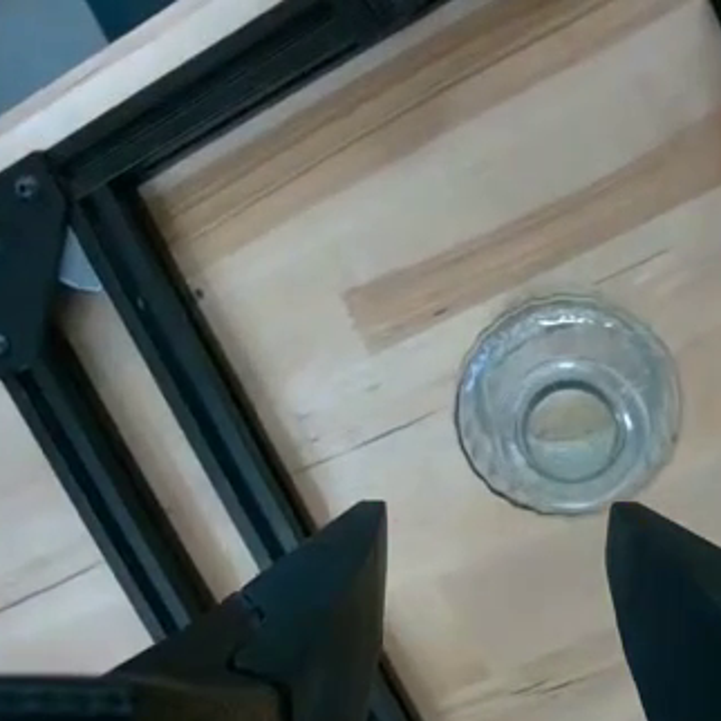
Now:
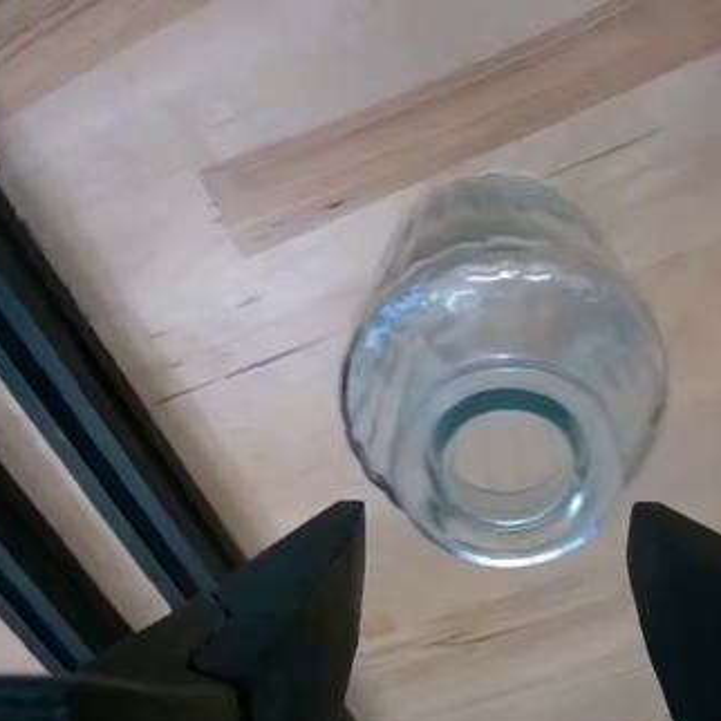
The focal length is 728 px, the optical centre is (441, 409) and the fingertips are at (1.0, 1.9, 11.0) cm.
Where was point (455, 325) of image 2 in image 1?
[530, 344]
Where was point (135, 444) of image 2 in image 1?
[285, 503]
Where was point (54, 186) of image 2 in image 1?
[241, 309]
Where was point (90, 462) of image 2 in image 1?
[250, 513]
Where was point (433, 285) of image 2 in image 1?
[514, 329]
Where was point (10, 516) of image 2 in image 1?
[179, 568]
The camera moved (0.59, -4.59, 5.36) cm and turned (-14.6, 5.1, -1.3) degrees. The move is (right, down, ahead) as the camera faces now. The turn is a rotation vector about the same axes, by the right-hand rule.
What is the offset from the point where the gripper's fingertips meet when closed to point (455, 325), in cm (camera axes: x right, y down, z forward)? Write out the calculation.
Same point in image 1: (530, 344)
Lens distortion: small
With the camera's turn undone = (530, 344) rotated by (14.6, -5.1, 1.3) degrees = (471, 151)
Parallax in y = 151 - 325 = -174 px
Pixels from centre = 151 - 409 = -258 px
Depth = (focal length · move down - pixels from centre · move ahead) / parallax = (728 · (-4.59) - (-258) · 5.36) / (-174) = (-3341.52 - (-1382.88)) / (-174) = -1958.64 / (-174) = 11.3 cm
Right of the camera = (x - centre x) · depth / focal length = (455 - 441) · 11.3 / 728 = 0.2 cm
Down from the camera = (y - centre y) · depth / focal length = (325 - 409) · 11.3 / 728 = -1.3 cm
From the fingertips = (right, down, depth) - fingertips = (0.2, -1.3, 11.3) - (1.0, 1.9, 11.0) = (-0.8, -3.2, 0.3) cm
Between the fingers? no
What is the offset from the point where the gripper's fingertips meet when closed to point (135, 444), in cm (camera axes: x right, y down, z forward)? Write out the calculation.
Same point in image 1: (285, 503)
Lens distortion: small
With the camera's turn undone = (285, 503) rotated by (14.6, -5.1, 1.3) degrees = (215, 312)
Parallax in y = 312 - 444 = -132 px
Pixels from centre = 312 - 409 = -97 px
Depth = (focal length · move down - pixels from centre · move ahead) / parallax = (728 · (-4.59) - (-97) · 5.36) / (-132) = (-3341.52 - (-519.92)) / (-132) = -2821.6 / (-132) = 21.4 cm
Right of the camera = (x - centre x) · depth / focal length = (135 - 441) · 21.4 / 728 = -9.0 cm
Down from the camera = (y - centre y) · depth / focal length = (444 - 409) · 21.4 / 728 = 1.0 cm
From the fingertips = (right, down, depth) - fingertips = (-9.0, 1.0, 21.4) - (1.0, 1.9, 11.0) = (-10.0, -0.9, 10.4) cm
Between the fingers? no
